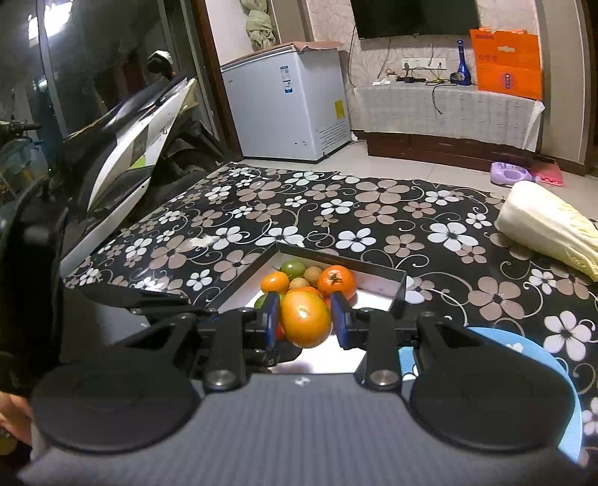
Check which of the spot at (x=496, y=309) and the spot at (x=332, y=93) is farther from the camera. spot at (x=332, y=93)
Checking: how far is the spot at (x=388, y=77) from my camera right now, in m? 1.792
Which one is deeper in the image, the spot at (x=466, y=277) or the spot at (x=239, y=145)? spot at (x=239, y=145)
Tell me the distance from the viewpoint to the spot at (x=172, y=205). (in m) 0.652
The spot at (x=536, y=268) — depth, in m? 0.263
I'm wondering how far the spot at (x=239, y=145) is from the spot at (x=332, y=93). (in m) 0.932
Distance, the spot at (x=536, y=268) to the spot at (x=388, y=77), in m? 1.967
